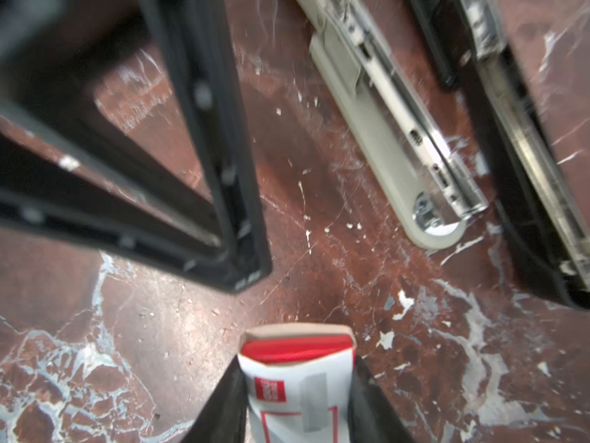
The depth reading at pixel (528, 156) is 5.5 inches.
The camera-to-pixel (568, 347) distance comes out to 5.9 inches.
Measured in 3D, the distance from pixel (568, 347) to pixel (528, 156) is 4.4 inches.
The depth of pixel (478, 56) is 5.7 inches.
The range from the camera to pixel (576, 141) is 6.6 inches.
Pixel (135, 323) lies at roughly 5.9 inches from the camera.
